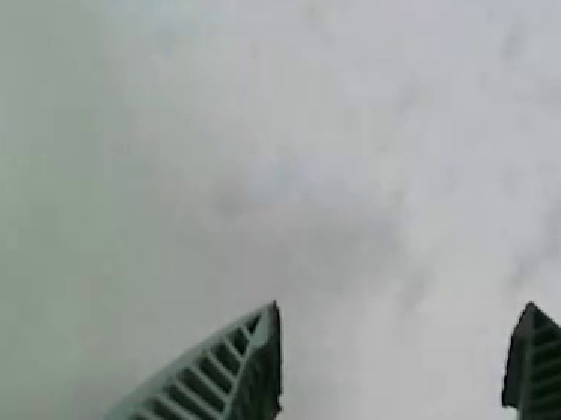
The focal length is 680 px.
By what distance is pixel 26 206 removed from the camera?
18.8 centimetres

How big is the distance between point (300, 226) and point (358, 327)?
3.0cm

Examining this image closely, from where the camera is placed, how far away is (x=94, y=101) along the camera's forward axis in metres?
0.192

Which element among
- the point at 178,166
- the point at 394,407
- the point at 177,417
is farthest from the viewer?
the point at 178,166

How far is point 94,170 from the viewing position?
188 millimetres

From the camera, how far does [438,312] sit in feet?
0.547

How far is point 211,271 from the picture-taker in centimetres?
17.7

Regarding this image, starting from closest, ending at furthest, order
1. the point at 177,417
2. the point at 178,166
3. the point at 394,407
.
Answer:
the point at 177,417 → the point at 394,407 → the point at 178,166

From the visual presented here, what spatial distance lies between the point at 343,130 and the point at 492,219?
0.045 metres

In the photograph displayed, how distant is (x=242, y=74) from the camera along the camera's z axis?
0.187 meters

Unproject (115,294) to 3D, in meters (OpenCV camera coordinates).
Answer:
(-0.043, 0.022, 0.180)

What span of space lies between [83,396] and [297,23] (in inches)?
4.46

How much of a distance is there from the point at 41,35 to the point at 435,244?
125mm

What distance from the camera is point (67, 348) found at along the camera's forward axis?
0.179 m

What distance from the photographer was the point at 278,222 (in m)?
0.177

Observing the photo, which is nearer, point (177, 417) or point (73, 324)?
point (177, 417)

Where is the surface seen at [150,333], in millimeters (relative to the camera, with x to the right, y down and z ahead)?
(-33, 32, 176)

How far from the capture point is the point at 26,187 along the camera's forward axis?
18.9cm

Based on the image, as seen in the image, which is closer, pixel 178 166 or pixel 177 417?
pixel 177 417

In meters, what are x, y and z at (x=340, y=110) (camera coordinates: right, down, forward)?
(0.016, -0.027, 0.181)

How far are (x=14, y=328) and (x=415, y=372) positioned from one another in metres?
0.104
